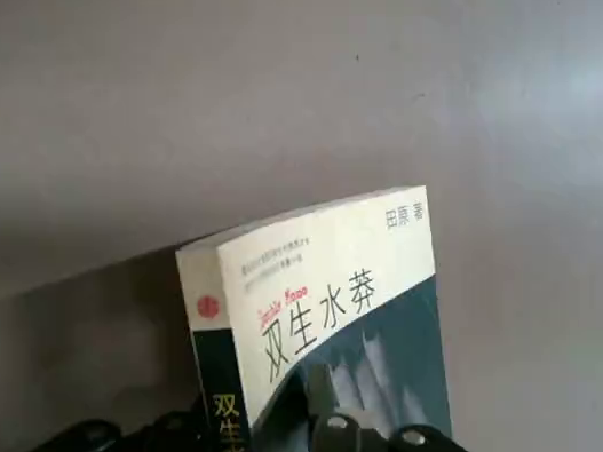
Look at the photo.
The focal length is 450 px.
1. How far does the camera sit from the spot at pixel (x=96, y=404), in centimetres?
13.7 centimetres.
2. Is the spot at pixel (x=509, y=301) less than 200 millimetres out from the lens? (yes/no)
No.
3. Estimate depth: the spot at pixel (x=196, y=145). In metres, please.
0.163 metres.
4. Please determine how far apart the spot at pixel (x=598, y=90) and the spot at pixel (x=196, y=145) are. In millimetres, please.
490 millimetres.
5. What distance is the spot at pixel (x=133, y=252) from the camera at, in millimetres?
146 millimetres.
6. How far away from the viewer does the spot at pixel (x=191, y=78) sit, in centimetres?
16.2 centimetres.
